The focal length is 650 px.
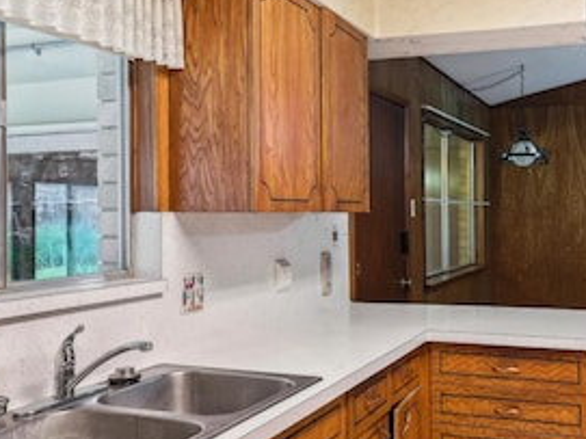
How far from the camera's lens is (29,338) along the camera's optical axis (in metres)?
1.71

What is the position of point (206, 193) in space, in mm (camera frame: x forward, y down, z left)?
(2068, -77, 244)

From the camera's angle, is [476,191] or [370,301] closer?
[370,301]

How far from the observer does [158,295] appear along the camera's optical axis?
6.81ft

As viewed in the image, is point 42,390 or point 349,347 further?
point 349,347

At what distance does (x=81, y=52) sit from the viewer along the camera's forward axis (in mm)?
2124

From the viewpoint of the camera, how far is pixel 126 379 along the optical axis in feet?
5.90

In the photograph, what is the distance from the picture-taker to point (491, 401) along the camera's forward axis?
2.30m

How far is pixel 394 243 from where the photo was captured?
400cm

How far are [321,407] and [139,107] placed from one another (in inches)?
42.7

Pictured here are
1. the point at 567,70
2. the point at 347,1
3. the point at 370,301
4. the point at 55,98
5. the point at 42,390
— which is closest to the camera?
the point at 42,390

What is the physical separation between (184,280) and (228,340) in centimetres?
29

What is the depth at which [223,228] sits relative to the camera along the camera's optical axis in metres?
2.37

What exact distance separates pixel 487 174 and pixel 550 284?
1.26 m

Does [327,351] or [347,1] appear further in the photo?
[347,1]

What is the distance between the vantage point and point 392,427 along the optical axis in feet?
6.96

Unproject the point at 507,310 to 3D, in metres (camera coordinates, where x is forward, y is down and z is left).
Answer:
(2.86, 0.42, -0.98)

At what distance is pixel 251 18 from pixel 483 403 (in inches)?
60.8

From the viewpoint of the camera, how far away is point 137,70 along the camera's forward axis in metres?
2.14

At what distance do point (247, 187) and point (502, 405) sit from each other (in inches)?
47.4

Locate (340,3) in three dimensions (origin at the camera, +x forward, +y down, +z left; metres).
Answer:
(2.51, -0.82, -0.19)

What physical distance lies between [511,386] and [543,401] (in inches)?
4.9

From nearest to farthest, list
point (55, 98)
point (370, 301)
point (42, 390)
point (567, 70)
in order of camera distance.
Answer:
point (42, 390), point (55, 98), point (370, 301), point (567, 70)
